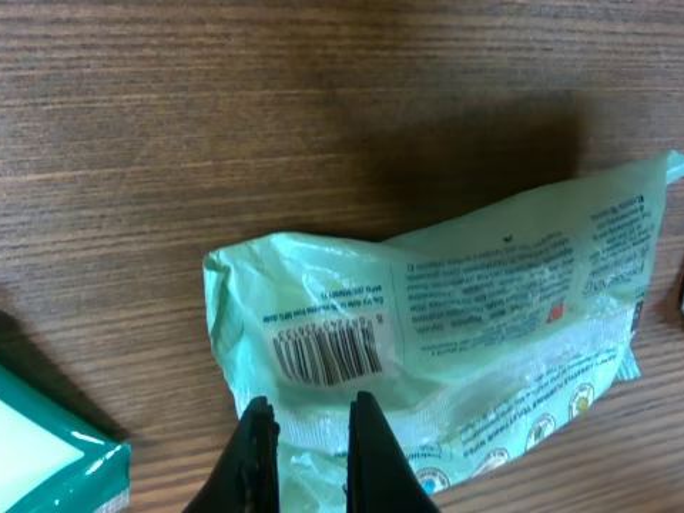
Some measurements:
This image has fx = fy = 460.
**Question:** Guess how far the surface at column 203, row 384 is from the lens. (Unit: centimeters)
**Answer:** 12.5

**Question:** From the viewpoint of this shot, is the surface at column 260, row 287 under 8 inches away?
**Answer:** Yes.

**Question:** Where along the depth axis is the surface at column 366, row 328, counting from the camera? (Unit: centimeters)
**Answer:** 10.1

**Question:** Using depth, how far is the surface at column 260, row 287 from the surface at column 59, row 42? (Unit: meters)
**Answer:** 0.062

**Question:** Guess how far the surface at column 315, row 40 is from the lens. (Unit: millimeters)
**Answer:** 102

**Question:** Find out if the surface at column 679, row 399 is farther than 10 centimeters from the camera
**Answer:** Yes.

